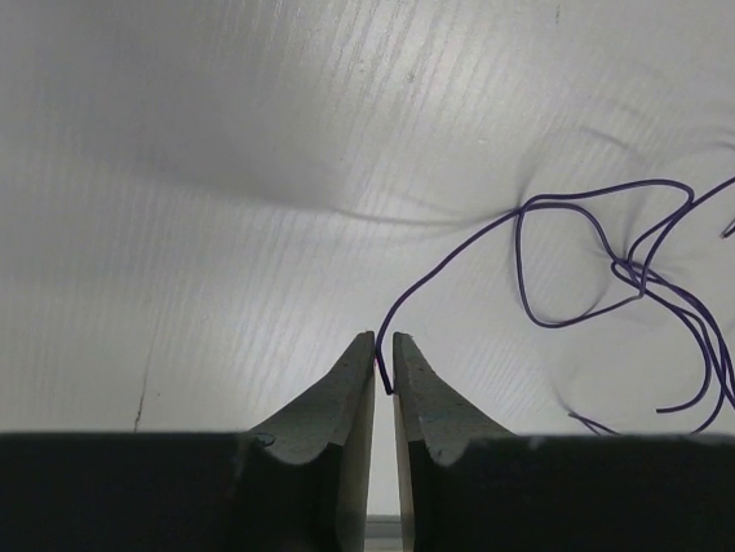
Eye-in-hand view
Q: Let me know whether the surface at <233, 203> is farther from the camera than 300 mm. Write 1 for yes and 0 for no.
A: 0
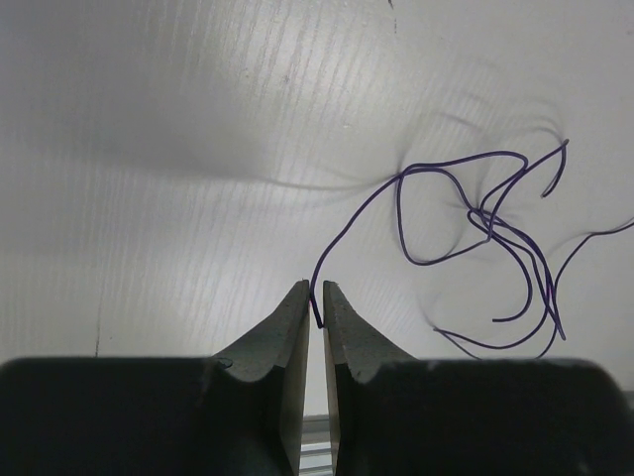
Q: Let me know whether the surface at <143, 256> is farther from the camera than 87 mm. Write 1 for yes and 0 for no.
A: 1
